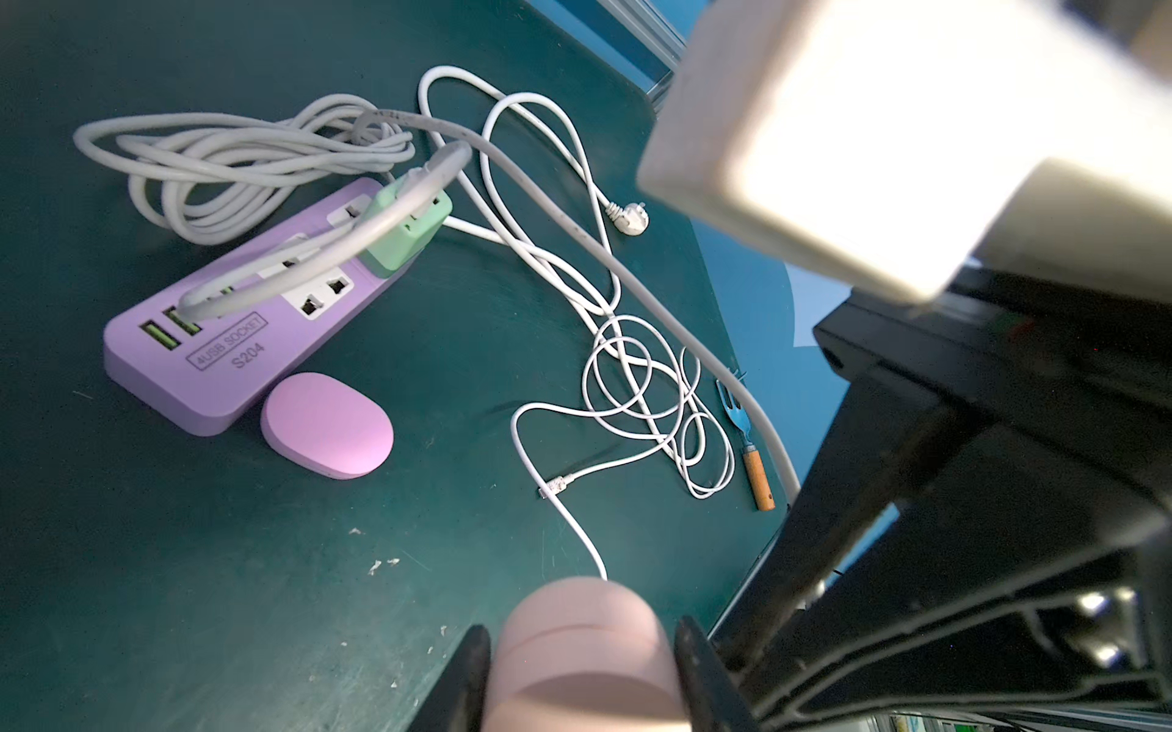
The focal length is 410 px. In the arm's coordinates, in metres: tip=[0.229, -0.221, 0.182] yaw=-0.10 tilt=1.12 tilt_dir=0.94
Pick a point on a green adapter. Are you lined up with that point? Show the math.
Green adapter: at (409, 237)
Going straight down, the gripper lands at: (578, 631)
Error right in the picture ≈ -0.022 m
Error up in the picture ≈ 0.165 m
Picture right, in the arm's axes = (cos(yaw), sin(yaw)) = (cos(-0.10), sin(-0.10)) = (0.995, -0.100)
Picture up, in the arm's axes = (-sin(yaw), cos(yaw)) = (0.100, 0.995)
Move = error right × picture right + error up × picture up = -0.022 × (0.995, -0.100) + 0.165 × (0.100, 0.995) = (-0.005, 0.166) m
New position = tip + move = (0.229, -0.221) + (-0.005, 0.166) = (0.224, -0.055) m
Length of the move = √((-0.005)² + 0.166²) = 0.166 m
Lined up (within 0.02 m)? 0.166 ≥ 0.02, so no
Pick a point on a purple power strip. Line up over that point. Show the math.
Purple power strip: at (201, 374)
Going straight down, the gripper lands at: (578, 631)
Error right in the picture ≈ -0.078 m
Error up in the picture ≈ 0.084 m
Picture right, in the arm's axes = (cos(yaw), sin(yaw)) = (cos(-0.10), sin(-0.10)) = (0.995, -0.100)
Picture up, in the arm's axes = (-sin(yaw), cos(yaw)) = (0.100, 0.995)
Move = error right × picture right + error up × picture up = -0.078 × (0.995, -0.100) + 0.084 × (0.100, 0.995) = (-0.069, 0.091) m
New position = tip + move = (0.229, -0.221) + (-0.069, 0.091) = (0.160, -0.130) m
Length of the move = √((-0.069)² + 0.091²) = 0.114 m
Already lined up (within 0.02 m)? 0.114 ≥ 0.02, so no
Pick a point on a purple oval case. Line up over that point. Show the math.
Purple oval case: at (323, 425)
Going straight down, the gripper lands at: (578, 631)
Error right in the picture ≈ -0.030 m
Error up in the picture ≈ 0.077 m
Picture right, in the arm's axes = (cos(yaw), sin(yaw)) = (cos(-0.10), sin(-0.10)) = (0.995, -0.100)
Picture up, in the arm's axes = (-sin(yaw), cos(yaw)) = (0.100, 0.995)
Move = error right × picture right + error up × picture up = -0.030 × (0.995, -0.100) + 0.077 × (0.100, 0.995) = (-0.022, 0.080) m
New position = tip + move = (0.229, -0.221) + (-0.022, 0.080) = (0.207, -0.141) m
Length of the move = √((-0.022)² + 0.080²) = 0.083 m
Already lined up (within 0.02 m)? 0.083 ≥ 0.02, so no
